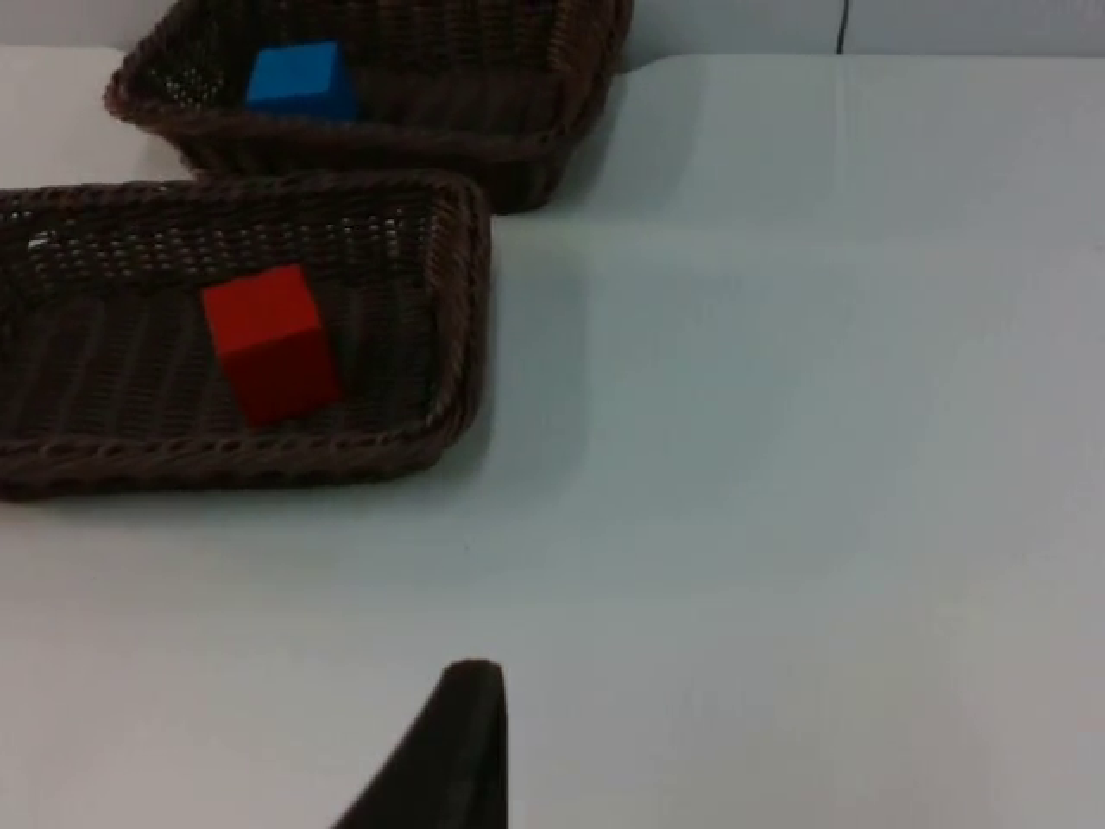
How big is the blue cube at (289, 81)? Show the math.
Physical size ≈ 5.6 cm
Endpoints: (251, 81), (349, 81)
Size in the image = 349 − 251 = 98 px
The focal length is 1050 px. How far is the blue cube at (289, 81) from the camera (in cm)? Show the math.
Distance from the camera = focal length × physical size / size in the image = 1050 × 5.6 / 98 = 60.0 cm
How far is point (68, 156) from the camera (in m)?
0.694
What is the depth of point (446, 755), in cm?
9.2
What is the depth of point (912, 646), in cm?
42.5
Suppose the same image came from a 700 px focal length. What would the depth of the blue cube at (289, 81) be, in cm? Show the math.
Distance from the camera = focal length × physical size / size in the image = 700 × 5.6 / 98 = 40.0 cm
